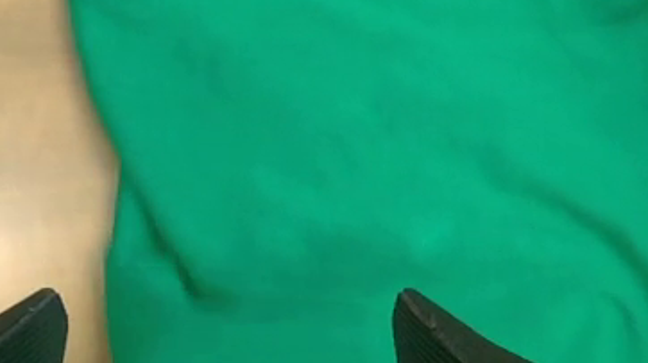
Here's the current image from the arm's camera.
Query: how much do we shift the wrist sideways to center the fingers on the green t-shirt seen at 351,115
Answer in meters.
Result: 0.049 metres to the right
Query: gripper pushed 0.06 metres where it points... still short of the green t-shirt seen at 351,115? Write 1 for yes and 0 for no.
Result: 1
